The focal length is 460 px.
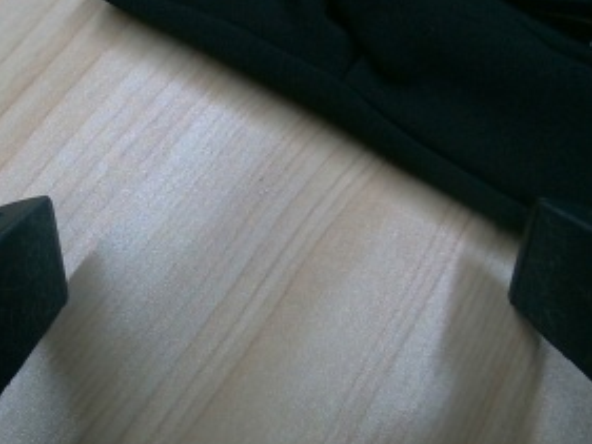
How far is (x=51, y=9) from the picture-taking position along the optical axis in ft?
0.396

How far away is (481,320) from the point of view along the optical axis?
98mm

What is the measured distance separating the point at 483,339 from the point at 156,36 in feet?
0.355

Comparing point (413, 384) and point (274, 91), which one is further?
point (274, 91)

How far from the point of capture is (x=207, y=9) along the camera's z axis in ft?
0.382

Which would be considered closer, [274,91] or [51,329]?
[51,329]

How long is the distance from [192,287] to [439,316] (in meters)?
0.052

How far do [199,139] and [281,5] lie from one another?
3.7cm

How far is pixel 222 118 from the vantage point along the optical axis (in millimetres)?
112

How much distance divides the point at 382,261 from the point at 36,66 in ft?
0.327

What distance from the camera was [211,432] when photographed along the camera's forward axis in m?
0.085

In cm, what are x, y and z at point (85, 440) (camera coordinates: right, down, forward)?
(-4.0, 4.1, 8.2)

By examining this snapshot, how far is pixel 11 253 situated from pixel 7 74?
0.070m

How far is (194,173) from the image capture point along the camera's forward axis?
0.346 feet

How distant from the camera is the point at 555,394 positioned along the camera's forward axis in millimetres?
94

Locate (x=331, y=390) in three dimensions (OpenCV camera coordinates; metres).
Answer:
(0.007, 0.033, 0.090)

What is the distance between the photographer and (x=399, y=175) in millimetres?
107

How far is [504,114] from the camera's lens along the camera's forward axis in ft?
0.329

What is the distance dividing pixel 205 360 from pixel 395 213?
0.052 meters

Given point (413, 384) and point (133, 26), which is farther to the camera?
point (133, 26)

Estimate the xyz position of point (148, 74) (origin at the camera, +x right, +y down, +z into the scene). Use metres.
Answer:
(-0.038, -0.038, 0.115)
